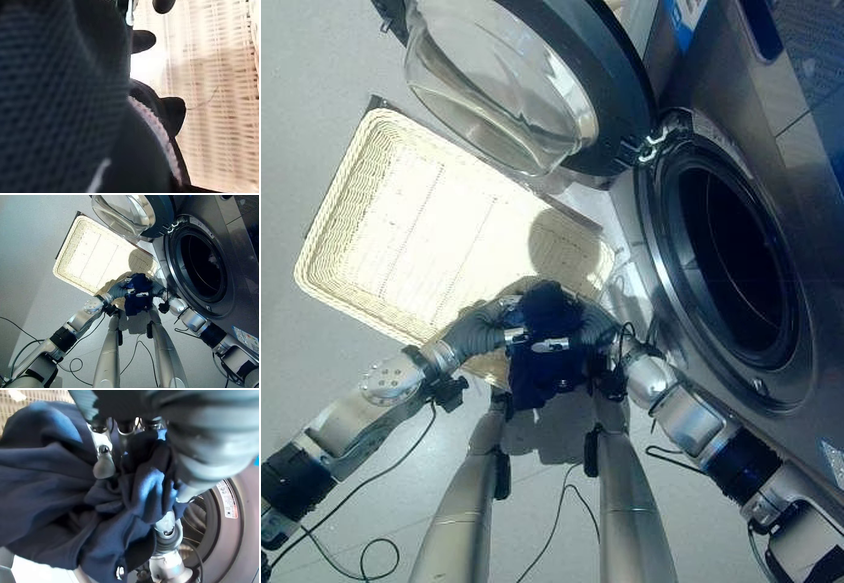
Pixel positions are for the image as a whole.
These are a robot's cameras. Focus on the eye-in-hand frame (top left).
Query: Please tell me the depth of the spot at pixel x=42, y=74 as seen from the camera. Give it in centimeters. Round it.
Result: ~5 centimeters
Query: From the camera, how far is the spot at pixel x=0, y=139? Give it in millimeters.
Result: ~48 millimeters
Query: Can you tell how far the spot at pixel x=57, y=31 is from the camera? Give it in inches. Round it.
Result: ~2 inches
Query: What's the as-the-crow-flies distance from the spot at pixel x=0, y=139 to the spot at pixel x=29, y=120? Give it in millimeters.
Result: ~6 millimeters
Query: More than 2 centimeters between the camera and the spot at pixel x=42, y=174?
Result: Yes
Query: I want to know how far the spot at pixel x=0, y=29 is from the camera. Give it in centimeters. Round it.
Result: ~5 centimeters
